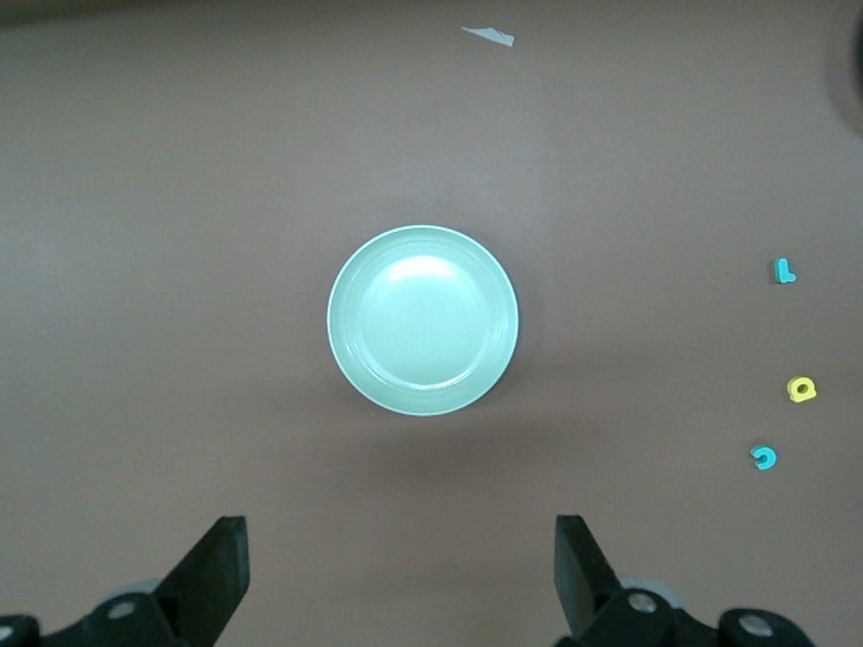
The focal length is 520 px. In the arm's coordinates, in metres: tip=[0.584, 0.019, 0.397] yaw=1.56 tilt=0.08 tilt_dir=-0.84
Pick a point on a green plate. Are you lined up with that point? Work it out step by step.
Green plate: pixel (422, 318)
Spot straight below the gripper: (447, 336)
Error right in the image ≈ -0.025 m
Error up in the image ≈ 0.020 m
Image right, in the arm's axes = (cos(yaw), sin(yaw)) = (cos(1.56), sin(1.56)) = (0.011, 1.000)
Image up, in the arm's axes = (-sin(yaw), cos(yaw)) = (-1.000, 0.011)
Move = error right × image right + error up × image up = -0.025 × (0.011, 1.000) + 0.020 × (-1.000, 0.011) = (-0.020, -0.025) m
Target = tip + move = (0.584, 0.019) + (-0.020, -0.025) = (0.564, -0.006) m
Distance to move = √((-0.020)² + (-0.025)²) = 0.032 m
Lined up (within 0.02 m)? 0.032 ≥ 0.02, so no
